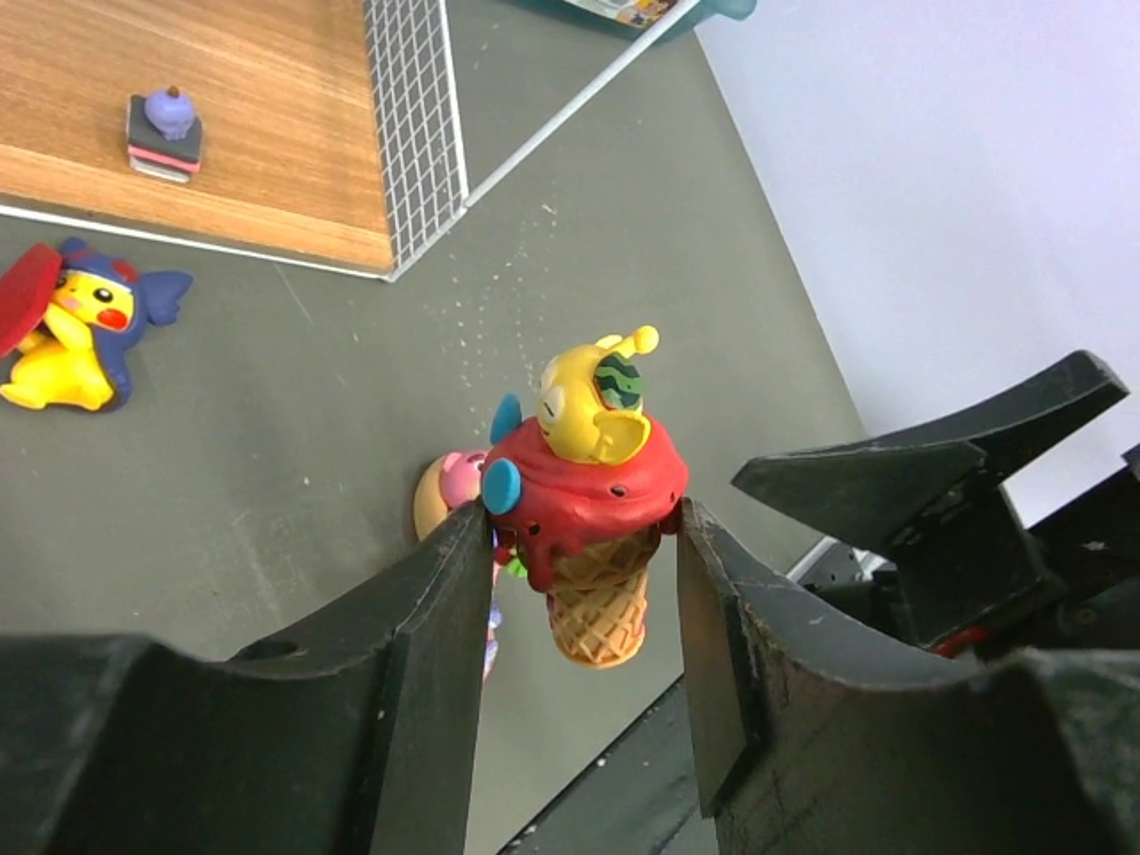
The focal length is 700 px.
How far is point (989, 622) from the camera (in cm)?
22.9
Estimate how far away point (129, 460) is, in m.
0.26
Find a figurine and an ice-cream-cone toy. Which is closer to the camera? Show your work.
Figurine: pixel (77, 328), depth ≈ 23.5 cm
Ice-cream-cone toy: pixel (583, 476), depth ≈ 12.7 cm
Comparison: 12.7 < 23.5
Closer: ice-cream-cone toy
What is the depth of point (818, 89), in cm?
70.4
